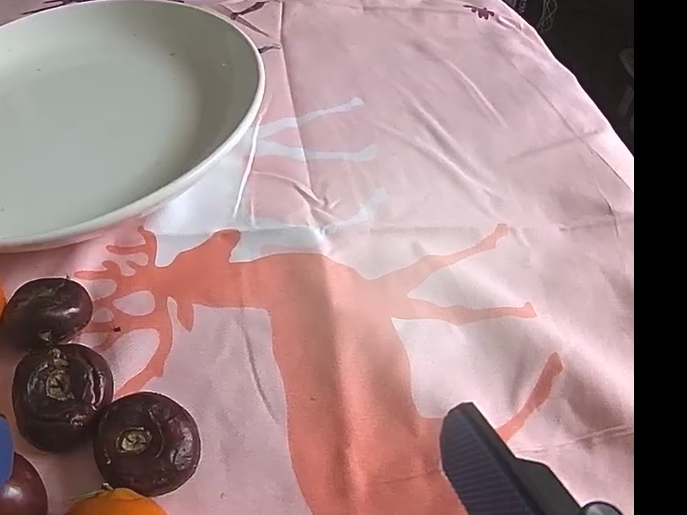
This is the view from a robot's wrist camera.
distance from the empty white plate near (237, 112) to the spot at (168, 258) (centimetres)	9.3
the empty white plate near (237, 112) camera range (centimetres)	27.6
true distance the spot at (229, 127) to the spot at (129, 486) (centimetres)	18.5
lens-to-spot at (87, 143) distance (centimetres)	28.2
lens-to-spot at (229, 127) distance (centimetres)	26.6
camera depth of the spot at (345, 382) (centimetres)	20.9
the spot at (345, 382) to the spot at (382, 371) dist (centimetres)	1.6
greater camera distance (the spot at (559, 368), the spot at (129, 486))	spot at (559, 368)
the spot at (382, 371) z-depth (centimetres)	21.2
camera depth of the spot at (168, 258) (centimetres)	24.1
